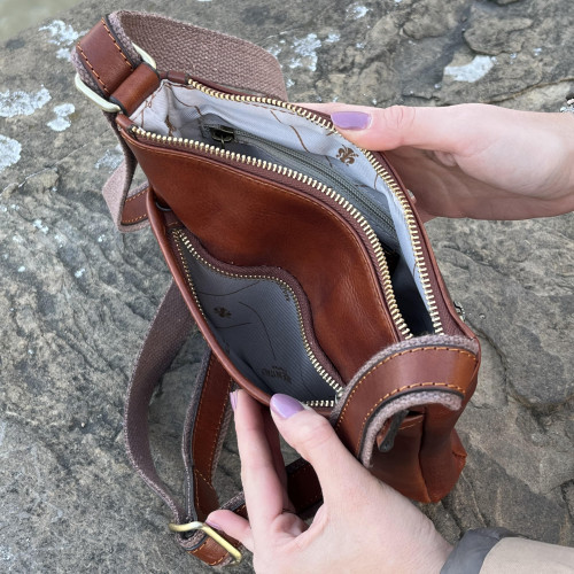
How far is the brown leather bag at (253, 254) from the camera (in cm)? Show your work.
Edges: (142, 13), (222, 563)
Real span ≈ 31.6 cm
Span in the image = √((222 − 142)² + (563 − 13)²) = 556 px
Focal length ≈ 650 px
Depth = focal length × real span ÷ span in the image = 650 × 31.6 ÷ 556 = 36.9 cm
